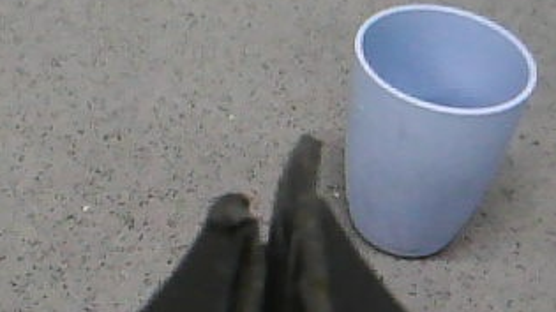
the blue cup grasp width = 6.9cm
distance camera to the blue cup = 42.0cm
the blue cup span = 11.7cm
